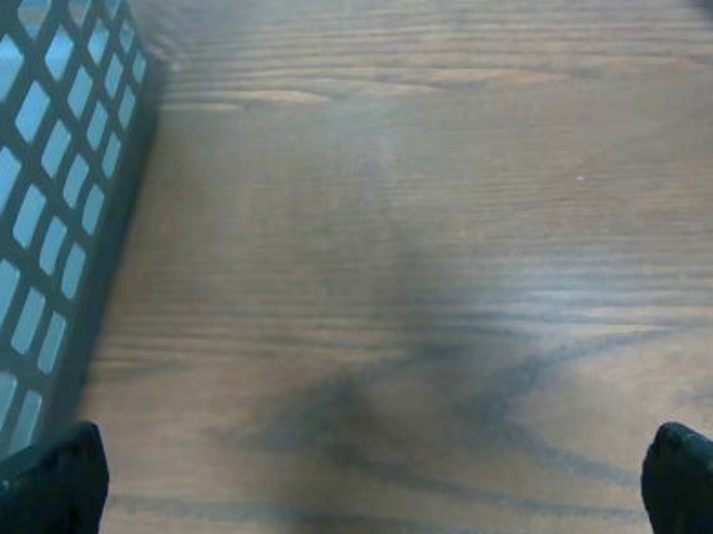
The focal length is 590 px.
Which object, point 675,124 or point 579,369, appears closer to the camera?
point 579,369

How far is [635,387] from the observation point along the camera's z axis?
27.8cm

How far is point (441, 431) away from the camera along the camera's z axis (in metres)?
0.28

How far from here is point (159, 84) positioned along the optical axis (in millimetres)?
419

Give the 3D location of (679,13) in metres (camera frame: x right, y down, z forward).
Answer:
(0.227, -0.178, 0.399)

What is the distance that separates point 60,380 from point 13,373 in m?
0.04

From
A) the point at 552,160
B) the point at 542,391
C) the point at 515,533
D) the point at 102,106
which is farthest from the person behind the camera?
the point at 552,160

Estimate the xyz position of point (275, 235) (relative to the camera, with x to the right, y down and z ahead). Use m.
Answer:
(-0.046, -0.019, 0.343)

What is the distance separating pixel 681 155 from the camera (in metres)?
0.34

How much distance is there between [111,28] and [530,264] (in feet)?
0.84

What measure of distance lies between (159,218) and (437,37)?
228 millimetres

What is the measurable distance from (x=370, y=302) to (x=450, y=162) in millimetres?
104

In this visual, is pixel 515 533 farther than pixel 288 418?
No

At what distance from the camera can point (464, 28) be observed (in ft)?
1.36

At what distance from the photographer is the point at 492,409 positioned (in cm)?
28.1

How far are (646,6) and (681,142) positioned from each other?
12.9cm

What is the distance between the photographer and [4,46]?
0.729ft

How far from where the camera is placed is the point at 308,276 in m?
0.33

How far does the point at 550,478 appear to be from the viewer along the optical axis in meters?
0.26

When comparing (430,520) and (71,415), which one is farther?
(71,415)

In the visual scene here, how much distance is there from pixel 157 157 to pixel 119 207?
6.0cm

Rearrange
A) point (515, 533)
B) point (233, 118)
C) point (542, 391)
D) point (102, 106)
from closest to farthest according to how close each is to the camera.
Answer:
point (515, 533) → point (542, 391) → point (102, 106) → point (233, 118)

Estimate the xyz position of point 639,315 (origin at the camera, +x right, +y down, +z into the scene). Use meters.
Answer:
(0.144, 0.024, 0.296)
